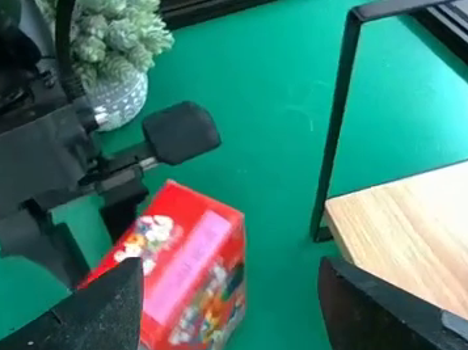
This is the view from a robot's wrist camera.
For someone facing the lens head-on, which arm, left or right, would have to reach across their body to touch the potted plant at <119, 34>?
left
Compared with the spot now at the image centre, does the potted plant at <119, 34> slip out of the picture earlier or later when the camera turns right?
earlier
